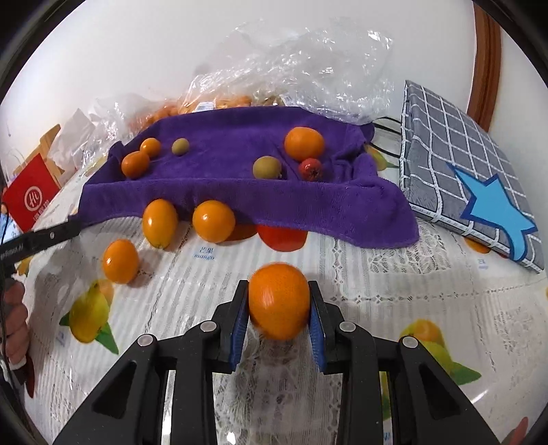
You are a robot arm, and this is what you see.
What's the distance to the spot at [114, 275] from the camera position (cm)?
12.2

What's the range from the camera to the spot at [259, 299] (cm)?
9.6

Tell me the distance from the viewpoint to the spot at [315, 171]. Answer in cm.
18.8

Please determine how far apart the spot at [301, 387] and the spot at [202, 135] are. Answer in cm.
34.7

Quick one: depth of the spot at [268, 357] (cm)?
10.4

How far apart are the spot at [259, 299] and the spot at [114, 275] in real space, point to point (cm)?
11.8

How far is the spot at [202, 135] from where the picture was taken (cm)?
29.9

